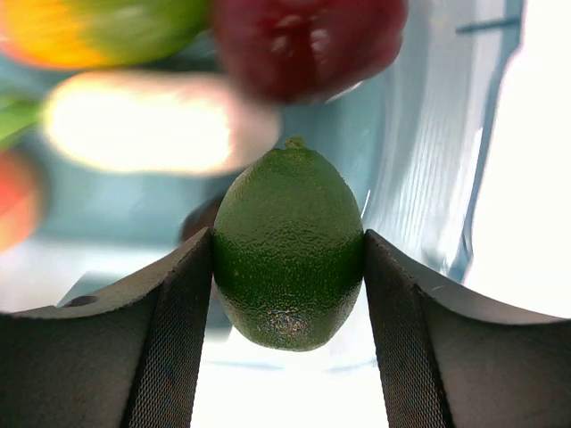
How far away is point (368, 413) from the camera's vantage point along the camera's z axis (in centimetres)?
31.1

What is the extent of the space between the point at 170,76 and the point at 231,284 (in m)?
0.132

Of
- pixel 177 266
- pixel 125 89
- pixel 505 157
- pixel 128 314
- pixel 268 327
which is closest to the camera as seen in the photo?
pixel 128 314

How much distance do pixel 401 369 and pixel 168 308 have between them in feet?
0.220

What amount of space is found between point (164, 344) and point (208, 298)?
0.043 meters

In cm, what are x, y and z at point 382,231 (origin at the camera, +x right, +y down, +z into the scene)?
(6.4, 1.2, 23.7)

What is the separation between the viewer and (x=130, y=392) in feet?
0.224

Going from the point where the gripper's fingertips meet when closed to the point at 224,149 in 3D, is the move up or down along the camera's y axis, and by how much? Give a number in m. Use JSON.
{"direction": "up", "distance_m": 0.054}

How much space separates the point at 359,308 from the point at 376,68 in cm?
18.6

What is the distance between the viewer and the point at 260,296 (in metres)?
0.124

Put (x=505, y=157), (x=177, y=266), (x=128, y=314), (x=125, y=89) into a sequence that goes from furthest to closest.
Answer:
(x=505, y=157) → (x=125, y=89) → (x=177, y=266) → (x=128, y=314)

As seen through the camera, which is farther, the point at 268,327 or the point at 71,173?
the point at 71,173

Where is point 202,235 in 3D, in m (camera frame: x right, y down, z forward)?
(-0.036, 0.009, 0.137)

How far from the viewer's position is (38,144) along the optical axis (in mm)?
243

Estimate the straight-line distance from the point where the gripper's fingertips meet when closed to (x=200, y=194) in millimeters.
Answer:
117

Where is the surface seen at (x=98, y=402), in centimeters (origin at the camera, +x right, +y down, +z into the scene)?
(-3.6, 3.5, 6.0)

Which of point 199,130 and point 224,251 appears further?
point 199,130

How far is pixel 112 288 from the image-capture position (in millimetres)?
87

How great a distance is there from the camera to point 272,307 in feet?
0.406

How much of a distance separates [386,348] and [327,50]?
0.119 metres

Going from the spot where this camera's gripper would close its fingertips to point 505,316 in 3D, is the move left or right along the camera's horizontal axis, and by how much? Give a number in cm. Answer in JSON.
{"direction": "right", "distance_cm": 4.5}

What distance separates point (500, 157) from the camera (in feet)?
0.730

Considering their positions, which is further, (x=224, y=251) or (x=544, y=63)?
(x=544, y=63)

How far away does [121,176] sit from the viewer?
24.5 cm

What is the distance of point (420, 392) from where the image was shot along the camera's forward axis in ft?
0.264

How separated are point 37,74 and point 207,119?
14.2cm

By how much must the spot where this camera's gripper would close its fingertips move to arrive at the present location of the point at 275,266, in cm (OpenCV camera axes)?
(-0.4, 0.2, -2.8)
